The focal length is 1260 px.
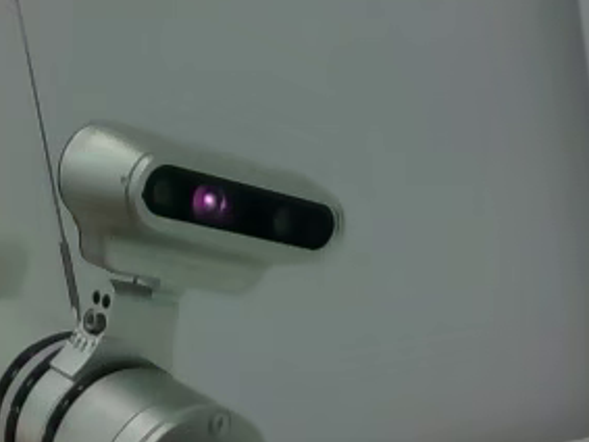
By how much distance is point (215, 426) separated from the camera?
43.5cm

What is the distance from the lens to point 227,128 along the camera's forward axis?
81.2cm

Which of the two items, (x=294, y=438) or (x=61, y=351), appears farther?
(x=294, y=438)

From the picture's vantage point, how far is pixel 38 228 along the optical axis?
79.1cm

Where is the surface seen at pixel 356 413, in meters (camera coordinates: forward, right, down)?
(0.853, 0.042, 0.130)

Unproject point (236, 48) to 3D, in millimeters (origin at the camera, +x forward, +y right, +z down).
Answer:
(808, -37, -110)

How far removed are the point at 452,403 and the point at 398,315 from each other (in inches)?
2.89

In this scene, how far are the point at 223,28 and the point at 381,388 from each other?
0.263 metres

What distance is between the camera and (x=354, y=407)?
85.2 centimetres

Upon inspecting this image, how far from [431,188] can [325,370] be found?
0.461 ft

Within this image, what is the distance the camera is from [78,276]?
0.798 m

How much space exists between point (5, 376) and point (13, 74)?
35.0cm

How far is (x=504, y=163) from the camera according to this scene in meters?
0.858

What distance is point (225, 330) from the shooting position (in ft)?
2.709

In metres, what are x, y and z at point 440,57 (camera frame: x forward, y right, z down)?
(0.840, 0.095, -0.107)

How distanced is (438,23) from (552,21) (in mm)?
79

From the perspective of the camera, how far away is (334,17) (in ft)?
2.694

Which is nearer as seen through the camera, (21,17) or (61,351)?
(61,351)

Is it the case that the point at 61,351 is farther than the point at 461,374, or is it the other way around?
the point at 461,374

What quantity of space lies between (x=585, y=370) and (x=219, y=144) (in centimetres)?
30.2

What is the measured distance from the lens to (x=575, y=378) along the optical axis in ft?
2.905
